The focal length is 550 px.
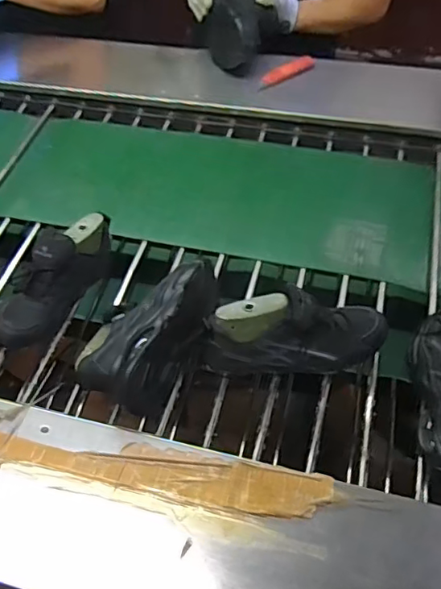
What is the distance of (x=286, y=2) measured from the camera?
1.45 m

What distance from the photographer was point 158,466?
0.67 m

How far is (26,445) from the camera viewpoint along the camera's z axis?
0.67m

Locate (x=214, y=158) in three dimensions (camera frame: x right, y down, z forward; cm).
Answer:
(-2.5, -26.5, 122.0)

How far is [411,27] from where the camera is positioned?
2599mm

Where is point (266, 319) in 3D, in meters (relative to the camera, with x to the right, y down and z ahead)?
(0.059, 0.043, 0.785)

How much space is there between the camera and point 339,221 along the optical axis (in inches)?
44.50

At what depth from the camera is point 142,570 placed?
0.58m

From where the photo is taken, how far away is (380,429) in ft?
3.74

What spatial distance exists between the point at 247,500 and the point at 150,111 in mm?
948

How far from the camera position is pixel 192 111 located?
133.0 cm

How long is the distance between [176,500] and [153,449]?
0.253 feet

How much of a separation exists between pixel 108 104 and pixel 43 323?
0.67 m

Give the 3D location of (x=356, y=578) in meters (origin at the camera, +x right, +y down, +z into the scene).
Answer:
(0.151, 0.320, 0.592)

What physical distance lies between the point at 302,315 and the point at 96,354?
28.9 centimetres

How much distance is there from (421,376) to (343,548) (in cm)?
29.7

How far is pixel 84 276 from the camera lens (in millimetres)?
888
